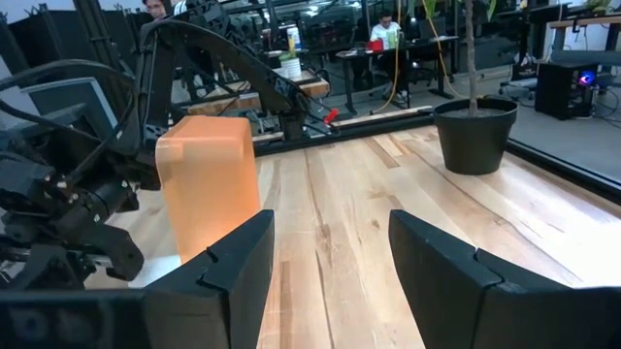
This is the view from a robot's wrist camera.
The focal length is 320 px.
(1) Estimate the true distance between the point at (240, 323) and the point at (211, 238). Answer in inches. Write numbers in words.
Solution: seven inches
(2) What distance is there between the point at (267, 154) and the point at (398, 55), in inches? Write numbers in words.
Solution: one hundred twenty-seven inches
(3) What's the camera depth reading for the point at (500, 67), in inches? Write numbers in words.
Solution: one hundred sixty-four inches
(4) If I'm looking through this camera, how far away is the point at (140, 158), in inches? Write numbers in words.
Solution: fifteen inches
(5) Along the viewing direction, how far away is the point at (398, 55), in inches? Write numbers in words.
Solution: one hundred thirty-eight inches
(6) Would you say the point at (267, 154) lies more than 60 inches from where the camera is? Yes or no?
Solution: no
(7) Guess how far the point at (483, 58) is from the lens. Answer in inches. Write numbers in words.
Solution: one hundred sixty-five inches
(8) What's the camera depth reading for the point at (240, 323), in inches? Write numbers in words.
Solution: three inches
